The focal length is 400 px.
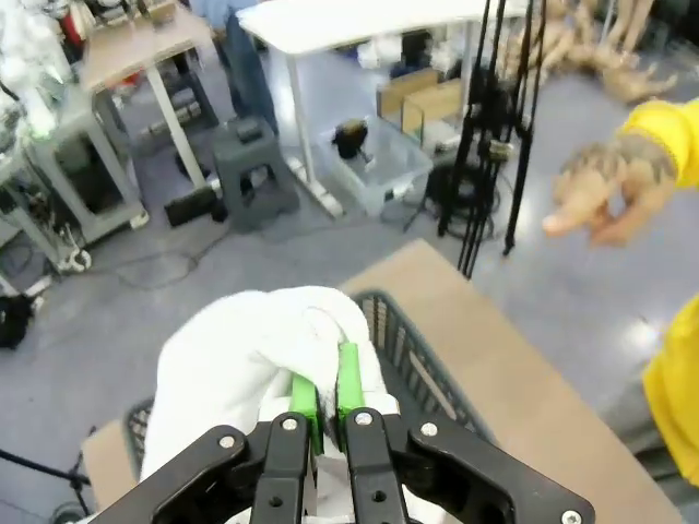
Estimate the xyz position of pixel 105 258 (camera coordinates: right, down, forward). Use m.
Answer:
(-1.270, -0.076, 1.797)

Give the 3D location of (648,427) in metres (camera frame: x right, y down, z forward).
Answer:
(0.533, 0.276, 0.525)

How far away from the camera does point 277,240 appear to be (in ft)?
5.808

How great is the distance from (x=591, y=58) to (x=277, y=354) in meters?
3.456

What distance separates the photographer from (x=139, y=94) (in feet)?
9.491

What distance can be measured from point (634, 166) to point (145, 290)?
1844 millimetres

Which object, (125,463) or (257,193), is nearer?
(125,463)

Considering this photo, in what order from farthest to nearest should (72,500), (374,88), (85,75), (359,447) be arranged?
1. (374,88)
2. (85,75)
3. (72,500)
4. (359,447)

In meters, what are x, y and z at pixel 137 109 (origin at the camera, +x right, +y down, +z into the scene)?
(-1.728, -1.326, 2.718)

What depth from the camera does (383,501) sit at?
7.5cm

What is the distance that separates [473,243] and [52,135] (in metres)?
1.696

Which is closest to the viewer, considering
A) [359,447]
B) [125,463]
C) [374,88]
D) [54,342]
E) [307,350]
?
[359,447]

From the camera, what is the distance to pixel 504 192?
1.847m

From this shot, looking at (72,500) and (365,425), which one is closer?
(365,425)

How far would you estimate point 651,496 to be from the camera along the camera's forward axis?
329 millimetres

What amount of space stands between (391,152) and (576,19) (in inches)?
98.54

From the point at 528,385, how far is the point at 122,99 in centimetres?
368.9

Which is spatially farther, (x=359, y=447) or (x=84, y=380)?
(x=84, y=380)

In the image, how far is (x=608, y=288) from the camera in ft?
4.832

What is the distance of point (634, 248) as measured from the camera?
158.0 centimetres

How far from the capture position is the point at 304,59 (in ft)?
9.925

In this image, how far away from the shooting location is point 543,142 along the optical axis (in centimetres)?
206.9

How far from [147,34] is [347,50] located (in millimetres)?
1988
